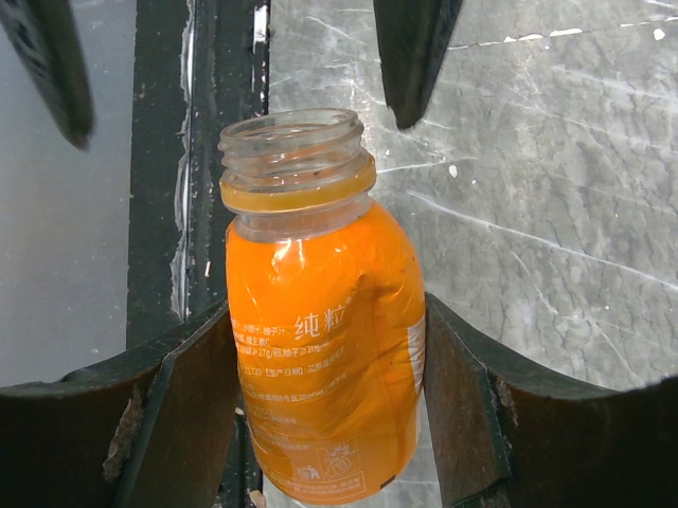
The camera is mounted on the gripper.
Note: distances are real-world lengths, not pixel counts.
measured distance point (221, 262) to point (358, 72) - 6.7 inches.
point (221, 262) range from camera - 12.2 inches.
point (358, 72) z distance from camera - 11.6 inches.
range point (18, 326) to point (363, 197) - 15.3 inches.
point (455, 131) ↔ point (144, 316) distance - 10.5 inches.
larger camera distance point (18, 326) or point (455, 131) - Point (18, 326).
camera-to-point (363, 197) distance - 4.1 inches.
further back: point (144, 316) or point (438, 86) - Point (144, 316).
